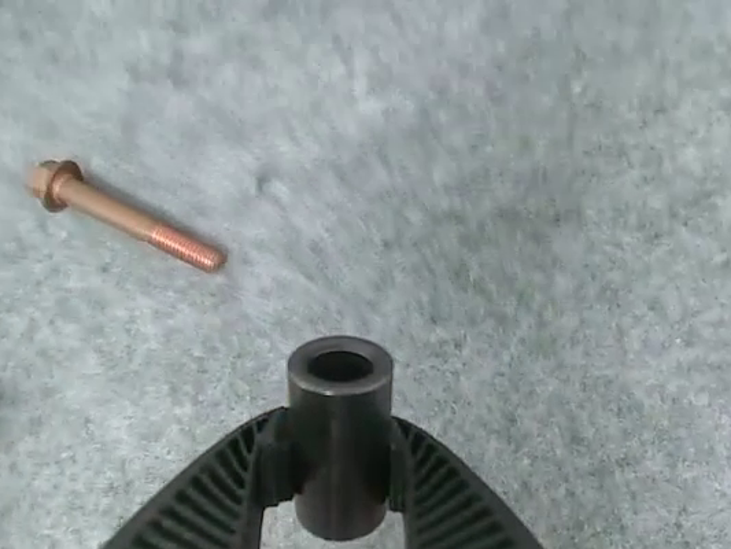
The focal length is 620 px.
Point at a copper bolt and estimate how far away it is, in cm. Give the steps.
Location: (55, 184)
Opposite edges: (33, 169), (193, 266)
Size in pixels = sqrt((193 - 33)**2 + (266 - 169)**2) = 187 px
Real size ~ 6.7 cm
Depth = focal length * real size / size in pixels = 620 * 6.7 / 187 = 22.2 cm
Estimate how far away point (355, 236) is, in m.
0.230
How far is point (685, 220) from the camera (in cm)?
22.3
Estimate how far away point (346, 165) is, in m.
0.233
